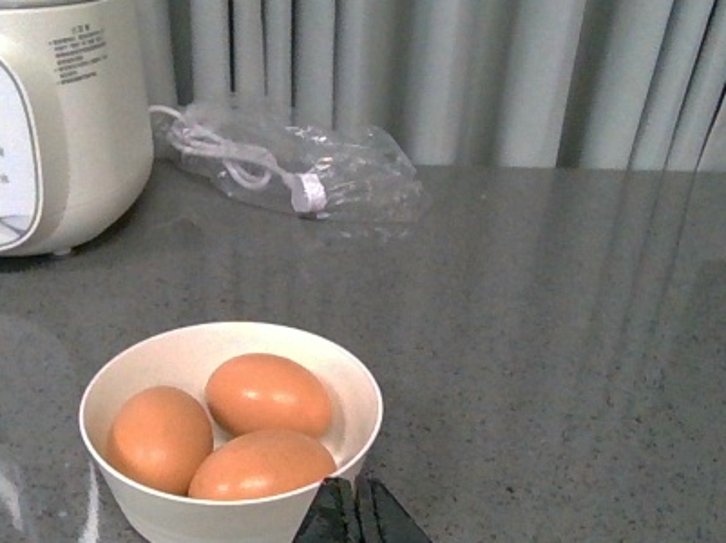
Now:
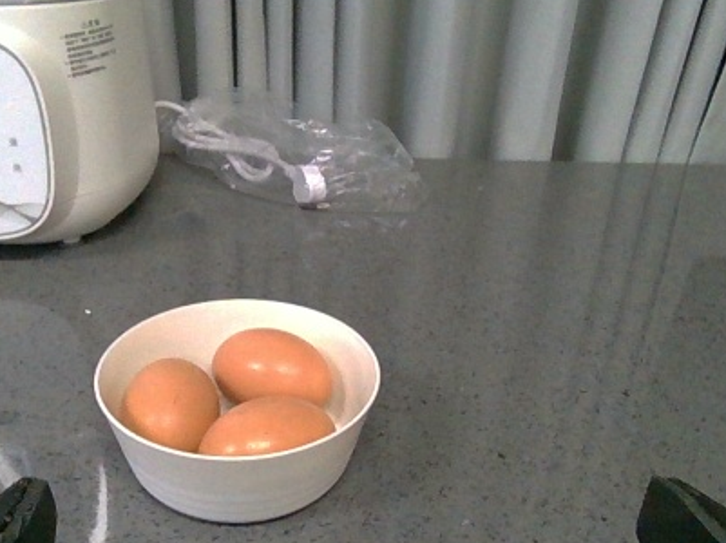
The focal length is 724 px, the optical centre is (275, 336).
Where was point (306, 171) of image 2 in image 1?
[305, 179]
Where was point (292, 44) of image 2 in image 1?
[290, 47]
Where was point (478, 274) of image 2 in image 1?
[483, 288]
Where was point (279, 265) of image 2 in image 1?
[277, 278]
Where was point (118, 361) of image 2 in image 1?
[105, 390]
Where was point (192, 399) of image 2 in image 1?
[183, 432]
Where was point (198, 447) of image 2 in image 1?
[188, 488]
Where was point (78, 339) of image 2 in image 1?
[67, 359]
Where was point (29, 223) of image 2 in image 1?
[17, 235]
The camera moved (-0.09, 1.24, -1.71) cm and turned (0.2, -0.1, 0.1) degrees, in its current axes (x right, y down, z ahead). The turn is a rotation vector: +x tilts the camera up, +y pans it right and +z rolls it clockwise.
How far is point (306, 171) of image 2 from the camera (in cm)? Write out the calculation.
Match in image 1: (305, 179)
Lens distortion: small
Corrected for the turn = (305, 179) rotated by (-0.2, 0.1, -0.1) degrees = (306, 182)
Shift in y = 182 - 171 = 11 px
Pixels from centre = 182 - 336 = -154 px
Depth = (focal length * move down - pixels from centre * move ahead) / shift = (724 * 1.24 - (-154) * (-1.71)) / 11 = (897.76 - 263.34) / 11 = 634.42 / 11 = 57.7 cm
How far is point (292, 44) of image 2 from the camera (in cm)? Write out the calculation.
Match in image 1: (290, 47)
Lens distortion: small
Corrected for the turn = (290, 47) rotated by (-0.2, 0.1, -0.1) degrees = (291, 50)
Shift in y = 50 - 44 = 6 px, too small to triangulate
Depth by eye: about 67.7 cm
